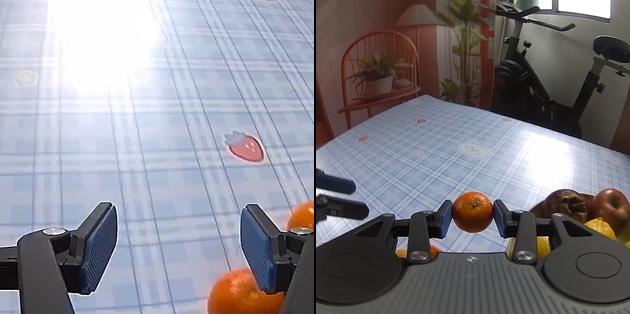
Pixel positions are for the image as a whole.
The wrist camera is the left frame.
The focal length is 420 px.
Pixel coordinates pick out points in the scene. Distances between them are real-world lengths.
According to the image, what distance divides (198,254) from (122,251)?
3.9 centimetres

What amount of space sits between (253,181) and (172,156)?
2.07 inches

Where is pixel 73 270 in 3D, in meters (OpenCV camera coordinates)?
(-0.019, 0.026, 0.091)

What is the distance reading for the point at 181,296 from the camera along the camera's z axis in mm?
193

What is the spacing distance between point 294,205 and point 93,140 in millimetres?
130

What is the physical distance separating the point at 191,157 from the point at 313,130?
0.327 feet

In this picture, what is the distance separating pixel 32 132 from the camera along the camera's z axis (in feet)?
0.825

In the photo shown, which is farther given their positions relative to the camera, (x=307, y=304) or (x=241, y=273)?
(x=241, y=273)

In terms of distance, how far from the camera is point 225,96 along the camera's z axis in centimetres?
30.1

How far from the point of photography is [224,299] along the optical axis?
0.572ft

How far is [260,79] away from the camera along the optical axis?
0.321 m

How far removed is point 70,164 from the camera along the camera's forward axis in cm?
23.9

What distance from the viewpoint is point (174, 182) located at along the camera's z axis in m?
0.242

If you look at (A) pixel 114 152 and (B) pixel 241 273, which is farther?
(A) pixel 114 152

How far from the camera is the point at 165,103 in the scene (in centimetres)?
28.7

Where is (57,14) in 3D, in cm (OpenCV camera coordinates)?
(-9.0, -12.5, 34.6)

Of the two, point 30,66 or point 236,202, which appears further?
point 30,66

